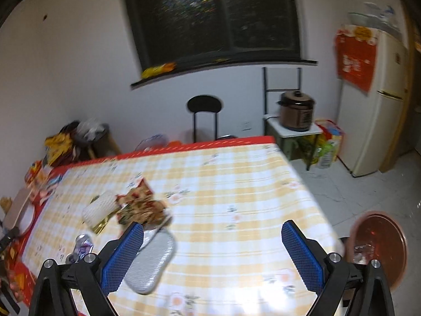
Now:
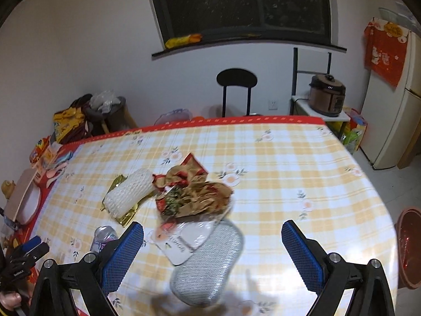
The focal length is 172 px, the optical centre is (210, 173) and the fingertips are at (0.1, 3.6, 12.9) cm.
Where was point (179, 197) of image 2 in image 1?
[130, 211]
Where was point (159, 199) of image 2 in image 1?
[118, 212]
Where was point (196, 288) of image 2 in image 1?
[135, 281]
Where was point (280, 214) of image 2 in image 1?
[211, 225]
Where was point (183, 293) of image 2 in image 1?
[130, 285]
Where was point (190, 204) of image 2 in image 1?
[134, 215]
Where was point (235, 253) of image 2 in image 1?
[168, 255]
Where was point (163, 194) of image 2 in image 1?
[120, 209]
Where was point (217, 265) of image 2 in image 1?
[152, 264]
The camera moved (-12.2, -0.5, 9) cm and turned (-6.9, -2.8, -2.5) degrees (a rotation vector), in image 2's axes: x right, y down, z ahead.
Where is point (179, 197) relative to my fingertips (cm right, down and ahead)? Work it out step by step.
In image 1: (130, 211)
Lens distortion: too large to triangulate
Depth ≈ 29.9 cm
Right of the camera = (x - centre x) · depth / focal length = (179 - 210) · 29.9 / 172 = -5.4 cm
Down from the camera = (y - centre y) · depth / focal length = (197 - 173) · 29.9 / 172 = 4.2 cm
From the fingertips = (right, down, depth) - fingertips = (-5.4, 4.2, 29.9) - (0.1, 3.6, 12.9) = (-5.5, 0.6, 17.0) cm
Between the fingers? no
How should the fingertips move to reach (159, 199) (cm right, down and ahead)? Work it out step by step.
In image 1: (118, 212)
Lens distortion: too large to triangulate
Depth ≈ 31.8 cm
Right of the camera ≈ -10.0 cm
Down from the camera ≈ 5.0 cm
From the fingertips = (right, down, depth) - fingertips = (-10.0, 5.0, 31.8) - (0.1, 3.6, 12.9) = (-10.1, 1.4, 18.9) cm
Between the fingers? no
